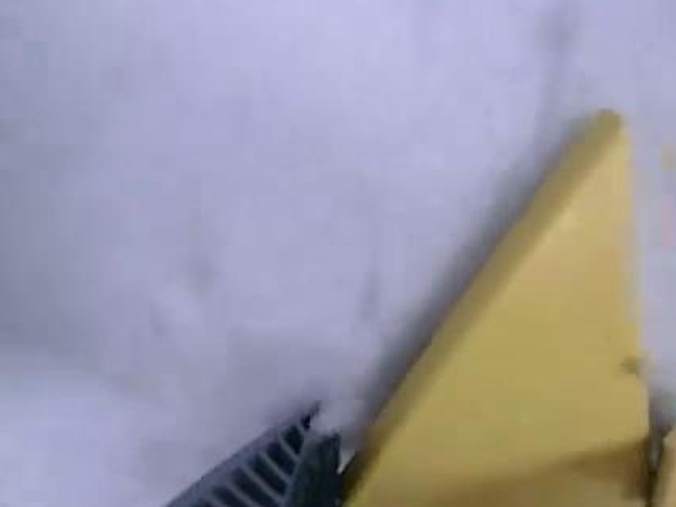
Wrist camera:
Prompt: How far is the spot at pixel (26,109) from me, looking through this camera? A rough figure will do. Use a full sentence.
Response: The distance between the lens and the spot at pixel (26,109) is 10 cm.

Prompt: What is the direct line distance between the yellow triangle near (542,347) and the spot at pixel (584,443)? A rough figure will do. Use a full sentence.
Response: The estimated distance from the spot at pixel (584,443) to the yellow triangle near (542,347) is 2 cm.

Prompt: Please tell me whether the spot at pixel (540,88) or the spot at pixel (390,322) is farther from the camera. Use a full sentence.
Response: Comparing the spot at pixel (540,88) with the spot at pixel (390,322), the object at greater depth is the spot at pixel (390,322).

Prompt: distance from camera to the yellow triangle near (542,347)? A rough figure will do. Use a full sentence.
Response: In this image, the depth of the yellow triangle near (542,347) is roughly 11 cm.

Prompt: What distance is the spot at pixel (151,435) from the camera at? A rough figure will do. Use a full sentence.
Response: Along the camera's viewing axis, the spot at pixel (151,435) is 13 cm out.

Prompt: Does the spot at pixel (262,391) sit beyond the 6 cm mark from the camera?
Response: Yes

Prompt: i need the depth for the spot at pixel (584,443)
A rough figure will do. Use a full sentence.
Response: In this image, the depth of the spot at pixel (584,443) is roughly 12 cm.

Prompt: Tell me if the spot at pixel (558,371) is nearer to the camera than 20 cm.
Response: Yes

